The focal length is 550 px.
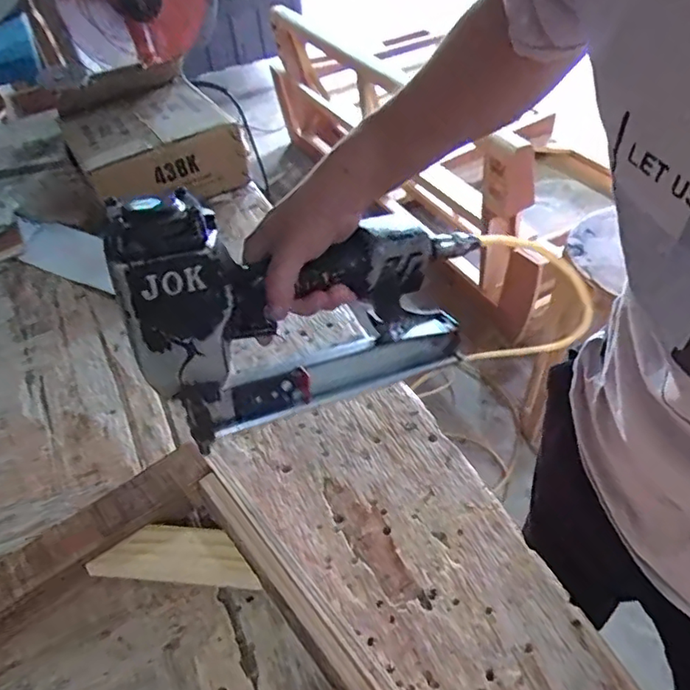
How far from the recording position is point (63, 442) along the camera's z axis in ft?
1.946

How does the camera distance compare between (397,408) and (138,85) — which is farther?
(138,85)

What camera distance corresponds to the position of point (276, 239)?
415 millimetres

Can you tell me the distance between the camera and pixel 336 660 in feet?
1.298

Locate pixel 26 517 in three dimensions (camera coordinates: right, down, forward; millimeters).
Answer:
(-310, 169, 536)

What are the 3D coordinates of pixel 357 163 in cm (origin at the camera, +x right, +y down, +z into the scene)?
(1.0, -14.1, 42.7)

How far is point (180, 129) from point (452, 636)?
2.830ft

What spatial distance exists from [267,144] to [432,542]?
2.302 m

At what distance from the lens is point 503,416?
1.469 metres

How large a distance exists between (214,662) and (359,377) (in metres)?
0.263

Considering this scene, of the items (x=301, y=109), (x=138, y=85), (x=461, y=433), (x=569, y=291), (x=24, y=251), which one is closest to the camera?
(x=24, y=251)

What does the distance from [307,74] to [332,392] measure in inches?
91.58

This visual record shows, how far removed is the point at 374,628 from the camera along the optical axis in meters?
0.441

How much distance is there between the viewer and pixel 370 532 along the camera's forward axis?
0.498 meters

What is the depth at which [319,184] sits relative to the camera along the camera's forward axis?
16.56 inches

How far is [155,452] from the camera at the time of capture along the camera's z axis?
0.561 m

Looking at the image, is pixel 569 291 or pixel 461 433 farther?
pixel 461 433

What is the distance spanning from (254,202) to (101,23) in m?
0.854

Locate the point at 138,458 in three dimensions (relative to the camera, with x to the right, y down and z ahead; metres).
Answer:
(-0.217, 0.119, 0.575)

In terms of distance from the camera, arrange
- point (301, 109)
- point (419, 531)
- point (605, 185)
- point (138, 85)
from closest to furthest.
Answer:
point (419, 531), point (138, 85), point (605, 185), point (301, 109)

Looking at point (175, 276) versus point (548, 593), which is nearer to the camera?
point (175, 276)

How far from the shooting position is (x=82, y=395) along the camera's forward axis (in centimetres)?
63.9

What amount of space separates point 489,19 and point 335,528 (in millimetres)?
438
